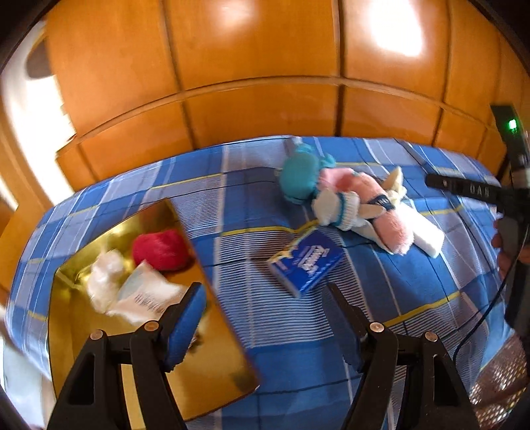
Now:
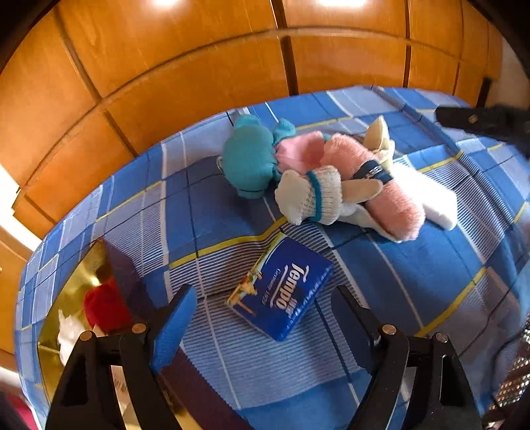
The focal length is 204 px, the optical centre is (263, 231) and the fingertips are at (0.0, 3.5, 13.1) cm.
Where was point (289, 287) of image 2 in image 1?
[314, 258]
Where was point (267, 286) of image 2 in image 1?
[298, 255]
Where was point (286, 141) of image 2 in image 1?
[327, 169]
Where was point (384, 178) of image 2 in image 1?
[388, 207]
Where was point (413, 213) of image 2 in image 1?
[403, 233]
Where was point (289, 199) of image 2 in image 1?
[322, 207]
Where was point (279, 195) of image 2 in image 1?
[315, 204]
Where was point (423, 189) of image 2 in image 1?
[418, 223]
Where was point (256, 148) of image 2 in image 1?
[305, 169]
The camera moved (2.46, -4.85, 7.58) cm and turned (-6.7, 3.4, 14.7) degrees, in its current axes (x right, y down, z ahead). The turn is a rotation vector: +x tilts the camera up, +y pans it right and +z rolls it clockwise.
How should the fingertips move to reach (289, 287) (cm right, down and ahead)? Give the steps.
Match in image 1: (314, 258)
Lens distortion: small
With the camera's turn undone = (314, 258) rotated by (6.7, -3.4, -14.7) degrees = (303, 222)
Disparity in y = 222 - 287 = -65 px
Pixels from centre = 222 - 231 = -9 px
Depth = (focal length × move down - pixels from centre × move ahead) / disparity = (204 × (-4.85) - (-9) × 7.58) / (-65) = (-989.4 - (-68.22)) / (-65) = -921.18 / (-65) = 14.2 cm
Right of the camera ≈ 1.8 cm
Down from the camera ≈ 4.1 cm
Offset = (right, down, depth) - fingertips = (1.8, 4.1, 14.2) - (0.0, 3.5, 13.1) = (1.8, 0.6, 1.1) cm
If I closed now, would that point be between the fingertips? maybe
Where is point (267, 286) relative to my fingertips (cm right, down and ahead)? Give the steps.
Match in image 1: (298, 255)
Lens distortion: small
With the camera's turn undone = (298, 255) rotated by (6.7, -3.4, -14.7) degrees = (287, 223)
Disparity in y = 223 - 286 = -63 px
Pixels from centre = 223 - 231 = -8 px
Depth = (focal length × move down - pixels from centre × move ahead) / disparity = (204 × (-4.85) - (-8) × 7.58) / (-63) = (-989.4 - (-60.64)) / (-63) = -928.76 / (-63) = 14.7 cm
Right of the camera = (x - centre x) × depth / focal length = (267 - 263) × 14.7 / 204 = 0.3 cm
Down from the camera = (y - centre y) × depth / focal length = (286 - 231) × 14.7 / 204 = 4.0 cm
Offset = (right, down, depth) - fingertips = (0.3, 4.0, 14.7) - (0.0, 3.5, 13.1) = (0.3, 0.5, 1.6) cm
If I closed now, would that point be between the fingertips? maybe
